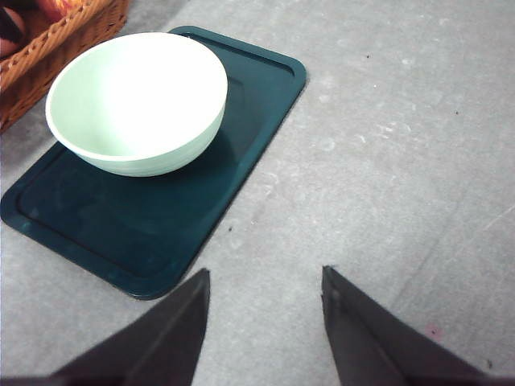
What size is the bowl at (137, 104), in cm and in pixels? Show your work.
Actual size ≈ 12.3 cm
Edge pixels: (46, 104), (224, 104)
Size in the image = 224 - 46 = 178 px
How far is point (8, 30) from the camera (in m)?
0.347
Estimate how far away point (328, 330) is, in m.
0.112
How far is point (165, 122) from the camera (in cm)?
32.4
